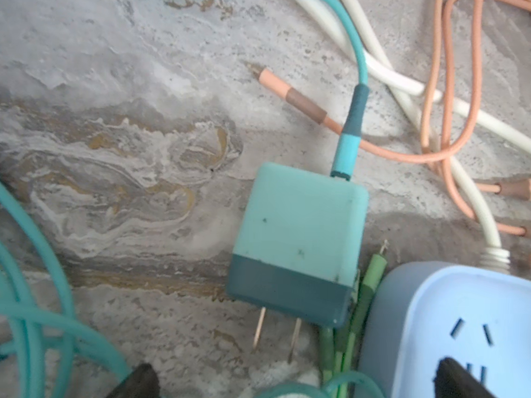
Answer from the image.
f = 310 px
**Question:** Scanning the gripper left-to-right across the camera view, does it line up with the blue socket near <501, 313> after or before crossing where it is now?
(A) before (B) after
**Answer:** (B)

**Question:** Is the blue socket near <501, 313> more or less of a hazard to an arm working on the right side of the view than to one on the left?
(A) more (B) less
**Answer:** (A)

